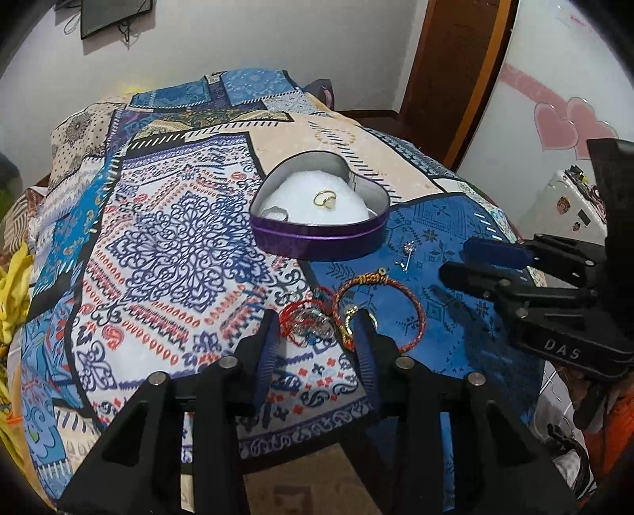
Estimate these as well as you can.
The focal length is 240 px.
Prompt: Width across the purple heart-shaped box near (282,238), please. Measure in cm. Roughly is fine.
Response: Looks like 10 cm.

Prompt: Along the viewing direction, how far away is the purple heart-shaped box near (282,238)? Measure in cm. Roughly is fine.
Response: 16 cm, roughly.

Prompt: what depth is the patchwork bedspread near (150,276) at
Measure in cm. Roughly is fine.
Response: I'd say 14 cm.

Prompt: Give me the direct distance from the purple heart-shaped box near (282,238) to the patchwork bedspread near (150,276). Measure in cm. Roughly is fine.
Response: approx 10 cm

